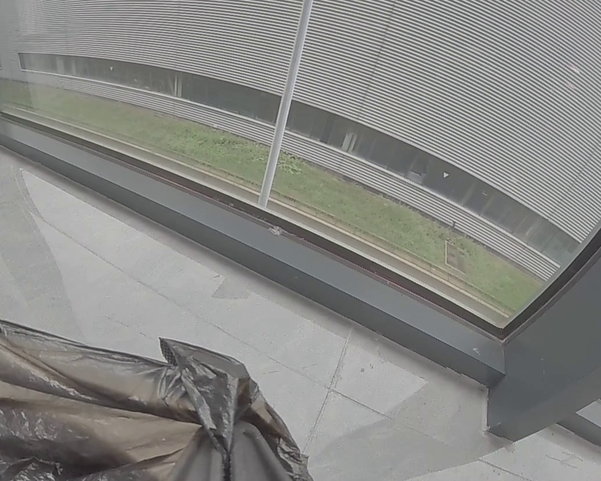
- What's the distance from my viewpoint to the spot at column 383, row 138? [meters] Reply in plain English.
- The z-distance from the camera to the spot at column 383, row 138 is 0.408 m.
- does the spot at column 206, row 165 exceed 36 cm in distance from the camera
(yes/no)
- Yes
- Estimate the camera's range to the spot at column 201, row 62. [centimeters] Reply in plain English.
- The distance from the camera to the spot at column 201, row 62 is 41.3 cm.
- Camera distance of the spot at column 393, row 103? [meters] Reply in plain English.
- The distance from the camera to the spot at column 393, row 103 is 0.379 m.
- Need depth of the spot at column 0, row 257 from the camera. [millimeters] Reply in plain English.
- The camera is separated from the spot at column 0, row 257 by 339 mm.
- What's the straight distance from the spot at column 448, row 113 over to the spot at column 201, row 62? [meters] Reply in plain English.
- The distance separating the spot at column 448, row 113 and the spot at column 201, row 62 is roughly 0.353 m.
